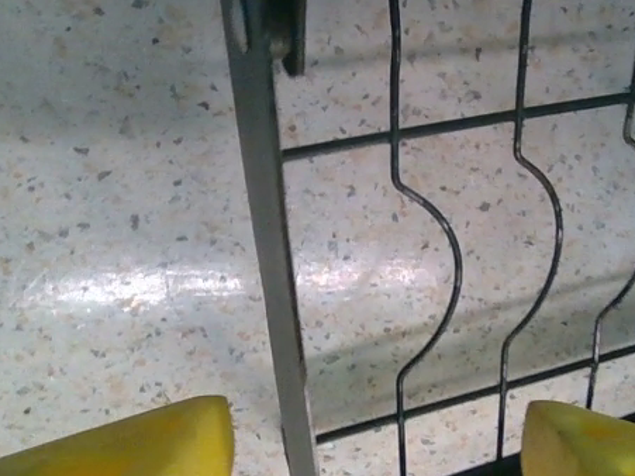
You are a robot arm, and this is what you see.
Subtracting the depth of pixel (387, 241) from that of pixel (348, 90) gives -2.3 cm.
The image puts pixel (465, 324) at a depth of 19.1 cm.
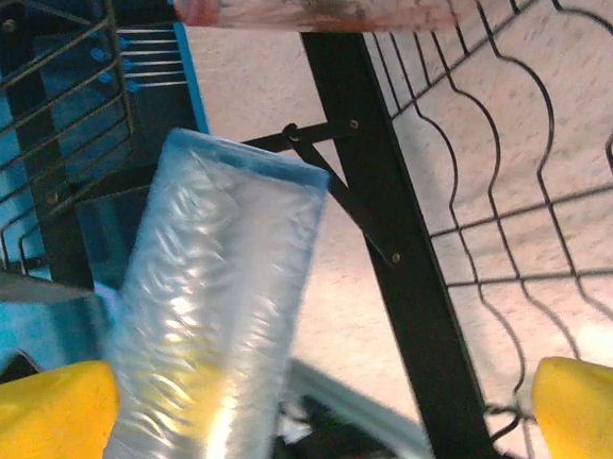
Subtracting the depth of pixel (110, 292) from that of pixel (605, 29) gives -49.8 cm.
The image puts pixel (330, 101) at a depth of 25.6 cm.
